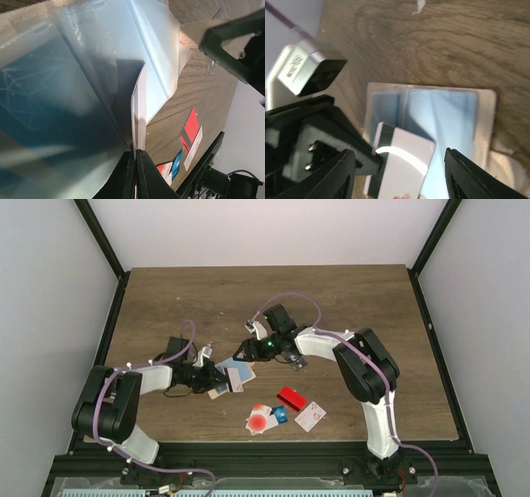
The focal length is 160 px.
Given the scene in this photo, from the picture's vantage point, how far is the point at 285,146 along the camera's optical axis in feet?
0.448

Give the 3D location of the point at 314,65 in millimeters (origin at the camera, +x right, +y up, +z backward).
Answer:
(-61, 25, -120)

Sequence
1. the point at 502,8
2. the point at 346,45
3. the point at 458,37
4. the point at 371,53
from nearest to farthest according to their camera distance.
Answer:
the point at 502,8
the point at 458,37
the point at 371,53
the point at 346,45

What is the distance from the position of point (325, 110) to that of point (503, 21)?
16.9cm

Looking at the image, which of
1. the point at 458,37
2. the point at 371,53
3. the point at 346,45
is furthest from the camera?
the point at 346,45

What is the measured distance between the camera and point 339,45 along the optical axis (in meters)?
0.320

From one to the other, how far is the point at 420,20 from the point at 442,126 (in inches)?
4.21

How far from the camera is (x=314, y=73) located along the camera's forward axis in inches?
4.86

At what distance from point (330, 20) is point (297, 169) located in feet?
1.093

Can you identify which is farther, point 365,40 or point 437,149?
point 365,40

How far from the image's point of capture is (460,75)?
13.0 centimetres

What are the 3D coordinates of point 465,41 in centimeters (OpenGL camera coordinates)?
(5.3, 4.6, -12.9)

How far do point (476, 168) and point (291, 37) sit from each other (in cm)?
56.8

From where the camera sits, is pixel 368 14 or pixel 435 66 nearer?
pixel 435 66

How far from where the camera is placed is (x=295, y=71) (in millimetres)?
122

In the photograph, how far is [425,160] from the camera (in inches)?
5.33

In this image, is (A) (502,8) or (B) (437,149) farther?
(B) (437,149)

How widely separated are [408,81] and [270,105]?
0.415 feet

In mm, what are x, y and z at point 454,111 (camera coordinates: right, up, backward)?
(45, -9, -128)

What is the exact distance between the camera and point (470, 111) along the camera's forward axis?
12.0cm

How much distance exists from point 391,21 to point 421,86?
9.9cm

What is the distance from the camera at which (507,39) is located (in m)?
0.107

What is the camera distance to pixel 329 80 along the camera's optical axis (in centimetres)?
15.4
